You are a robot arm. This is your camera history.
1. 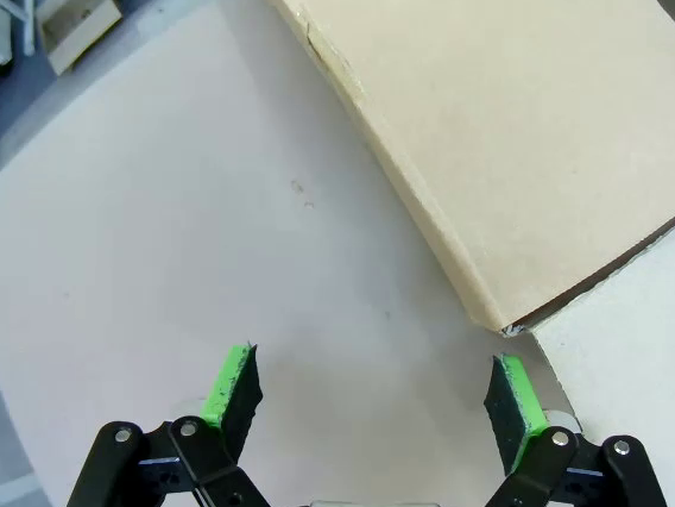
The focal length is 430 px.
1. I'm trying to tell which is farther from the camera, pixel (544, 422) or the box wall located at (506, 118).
the box wall located at (506, 118)
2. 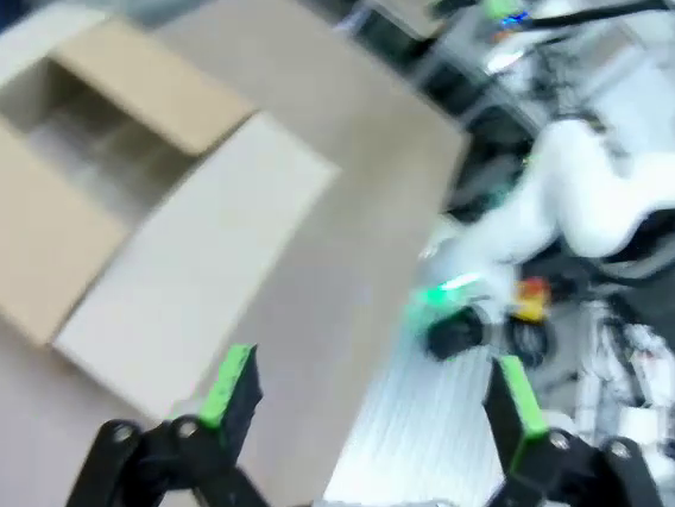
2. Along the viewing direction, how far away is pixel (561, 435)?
0.092 m
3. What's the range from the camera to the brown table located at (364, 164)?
0.704 m
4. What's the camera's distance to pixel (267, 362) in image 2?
0.485 m
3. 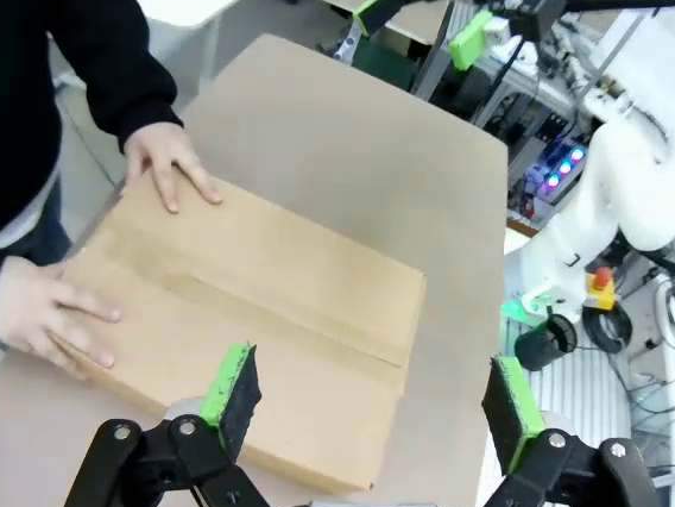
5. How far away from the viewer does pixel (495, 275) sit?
0.664 m
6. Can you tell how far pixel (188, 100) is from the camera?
1.765 m
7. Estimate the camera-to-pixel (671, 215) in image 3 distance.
0.518 m
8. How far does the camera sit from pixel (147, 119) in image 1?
0.280 m
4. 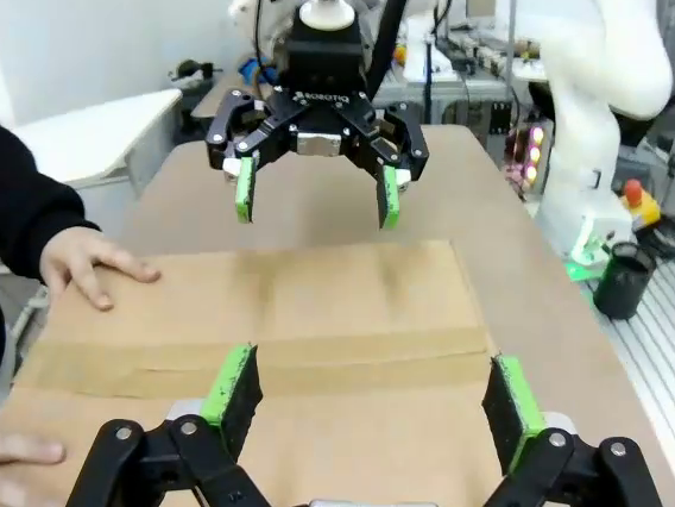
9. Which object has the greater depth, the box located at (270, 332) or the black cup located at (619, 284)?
the black cup
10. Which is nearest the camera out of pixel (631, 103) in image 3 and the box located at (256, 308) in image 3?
the box located at (256, 308) in image 3
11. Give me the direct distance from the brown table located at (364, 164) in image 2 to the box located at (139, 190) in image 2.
0.364 m
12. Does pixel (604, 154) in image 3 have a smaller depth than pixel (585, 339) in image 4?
no
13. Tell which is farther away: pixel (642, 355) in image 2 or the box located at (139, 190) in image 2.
pixel (642, 355) in image 2
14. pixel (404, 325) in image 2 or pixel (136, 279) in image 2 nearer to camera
pixel (136, 279) in image 2
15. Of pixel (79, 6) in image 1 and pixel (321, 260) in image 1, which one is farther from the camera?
pixel (79, 6) in image 1
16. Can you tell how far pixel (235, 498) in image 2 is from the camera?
0.075 m
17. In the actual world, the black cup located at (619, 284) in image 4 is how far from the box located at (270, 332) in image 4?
0.537 m
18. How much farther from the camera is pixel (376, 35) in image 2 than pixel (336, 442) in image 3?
1.740 m
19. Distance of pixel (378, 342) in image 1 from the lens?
0.237 m
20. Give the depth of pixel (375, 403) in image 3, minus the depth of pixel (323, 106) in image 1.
0.136 m
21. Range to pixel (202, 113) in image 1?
0.272 m
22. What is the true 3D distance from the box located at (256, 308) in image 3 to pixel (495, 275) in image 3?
0.415 m
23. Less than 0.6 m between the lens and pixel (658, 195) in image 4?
no
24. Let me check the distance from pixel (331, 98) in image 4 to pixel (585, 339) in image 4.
0.333 m
